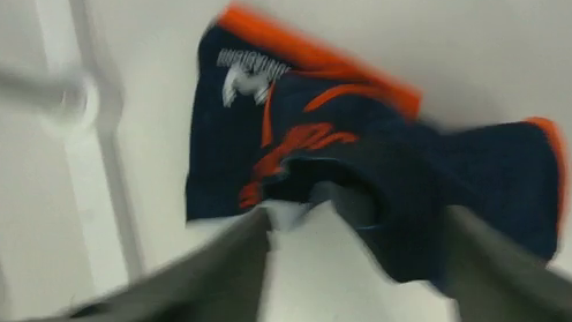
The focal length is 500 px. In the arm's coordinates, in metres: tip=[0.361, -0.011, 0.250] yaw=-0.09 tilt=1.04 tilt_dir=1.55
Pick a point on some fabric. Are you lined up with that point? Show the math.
Fabric: pixel (307, 122)
Going straight down, the gripper lands at: (392, 227)
Offset right in the image: about -0.058 m
Offset up in the image: about 0.073 m
Image right, in the arm's axes = (cos(yaw), sin(yaw)) = (cos(-0.09), sin(-0.09)) = (0.996, -0.090)
Image up, in the arm's axes = (-sin(yaw), cos(yaw)) = (0.090, 0.996)
Move = offset right * image right + offset up * image up = -0.058 * (0.996, -0.090) + 0.073 * (0.090, 0.996) = (-0.051, 0.078) m
Goal = tip + move = (0.361, -0.011) + (-0.051, 0.078) = (0.310, 0.067) m
Distance to move = sqrt((-0.051)^2 + 0.078^2) = 0.093 m
Lined up (within 0.02 m)? 0.093 >= 0.02, so no
